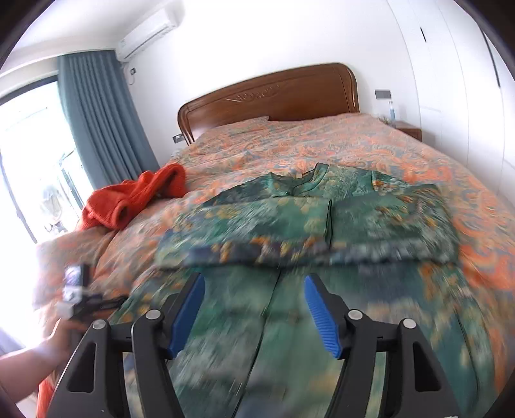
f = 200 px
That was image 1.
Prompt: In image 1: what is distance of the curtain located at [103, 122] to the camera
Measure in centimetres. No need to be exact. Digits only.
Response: 149

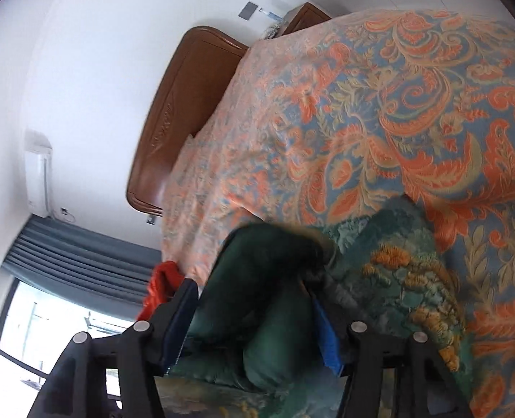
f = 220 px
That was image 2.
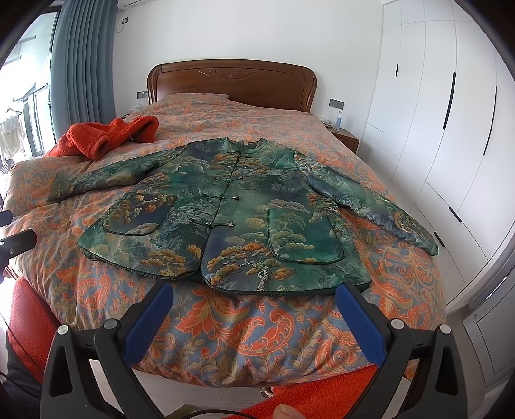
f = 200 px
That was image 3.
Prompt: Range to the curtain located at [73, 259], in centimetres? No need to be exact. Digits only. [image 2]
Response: 175

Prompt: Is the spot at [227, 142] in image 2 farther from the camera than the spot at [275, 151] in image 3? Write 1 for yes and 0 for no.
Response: 1

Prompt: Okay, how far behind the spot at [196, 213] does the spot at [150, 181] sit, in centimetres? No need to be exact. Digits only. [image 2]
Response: 95

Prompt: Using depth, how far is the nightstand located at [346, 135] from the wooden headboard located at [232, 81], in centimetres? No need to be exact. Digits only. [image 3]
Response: 125

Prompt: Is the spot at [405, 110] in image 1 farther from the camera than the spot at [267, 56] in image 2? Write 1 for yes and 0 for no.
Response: 1

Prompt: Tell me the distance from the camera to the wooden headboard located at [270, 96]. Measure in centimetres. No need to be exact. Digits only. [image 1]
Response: 151

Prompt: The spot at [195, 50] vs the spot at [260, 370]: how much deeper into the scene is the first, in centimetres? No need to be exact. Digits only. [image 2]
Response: 123

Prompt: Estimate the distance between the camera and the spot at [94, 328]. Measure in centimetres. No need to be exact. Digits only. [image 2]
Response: 203

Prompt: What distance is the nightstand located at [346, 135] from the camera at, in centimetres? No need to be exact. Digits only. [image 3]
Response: 168

